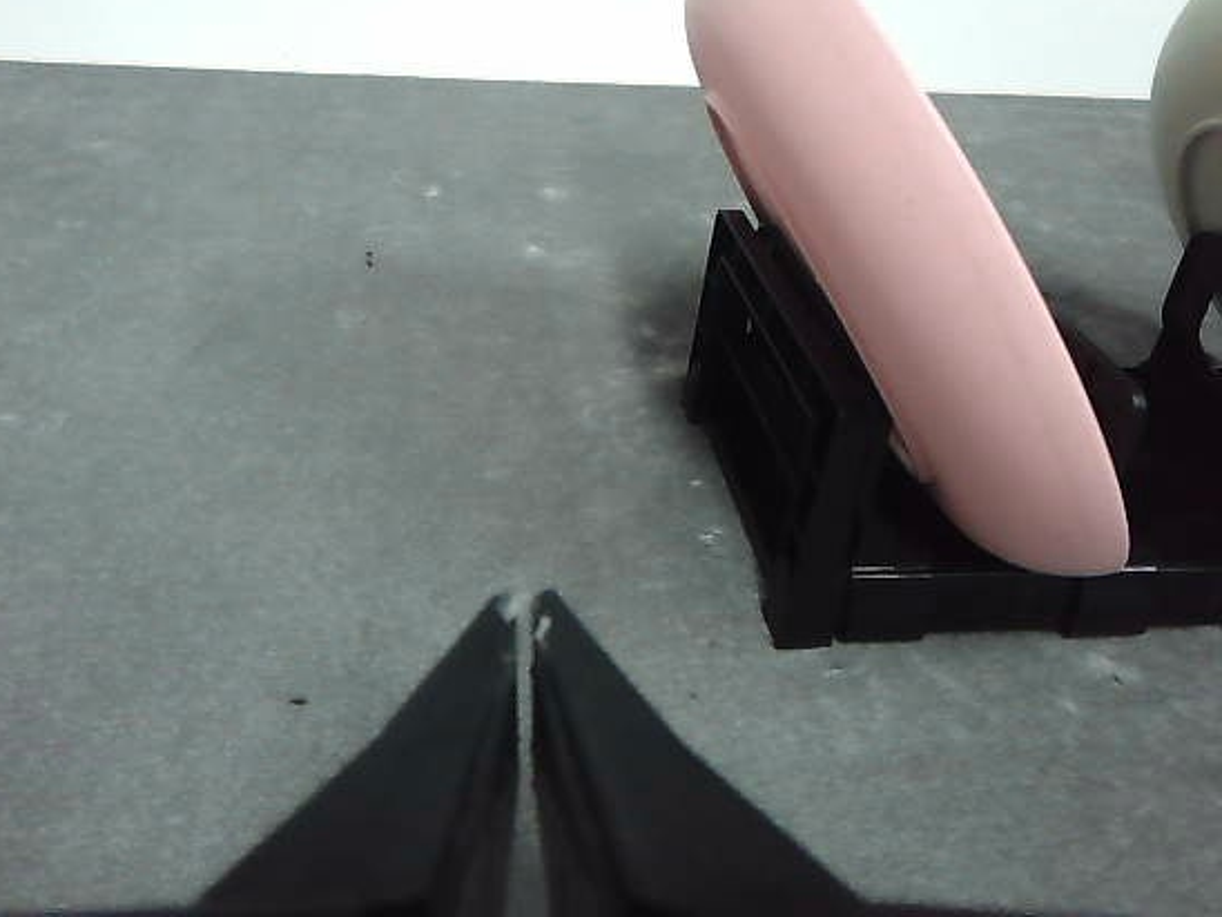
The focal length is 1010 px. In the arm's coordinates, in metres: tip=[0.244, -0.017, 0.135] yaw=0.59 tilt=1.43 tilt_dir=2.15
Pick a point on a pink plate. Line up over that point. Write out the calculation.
Pink plate: pixel (848, 157)
Spot straight below the gripper: below the image
Gap right in the image ~ 0.063 m
Gap up in the image ~ 0.107 m
Image right, in the arm's axes = (cos(yaw), sin(yaw)) = (cos(0.59), sin(0.59)) = (0.831, 0.556)
Image up, in the arm's axes = (-sin(yaw), cos(yaw)) = (-0.556, 0.831)
Move = gap right * image right + gap up * image up = 0.063 * (0.831, 0.556) + 0.107 * (-0.556, 0.831) = (-0.007, 0.124) m
Goal = tip + move = (0.244, -0.017) + (-0.007, 0.124) = (0.237, 0.107) m
Length of the move = sqrt((-0.007)**2 + 0.124**2) = 0.124 m
Already lined up (within 0.02 m)? 0.124 >= 0.02, so no
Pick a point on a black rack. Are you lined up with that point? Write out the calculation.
Black rack: pixel (861, 561)
Spot straight below the gripper: below the image
Gap right in the image ~ 0.091 m
Gap up in the image ~ 0.120 m
Image right, in the arm's axes = (cos(yaw), sin(yaw)) = (cos(0.59), sin(0.59)) = (0.831, 0.556)
Image up, in the arm's axes = (-sin(yaw), cos(yaw)) = (-0.556, 0.831)
Move = gap right * image right + gap up * image up = 0.091 * (0.831, 0.556) + 0.120 * (-0.556, 0.831) = (0.009, 0.150) m
Goal = tip + move = (0.244, -0.017) + (0.009, 0.150) = (0.253, 0.133) m
Length of the move = sqrt(0.009**2 + 0.150**2) = 0.150 m
Lined up (within 0.02 m)? 0.150 >= 0.02, so no
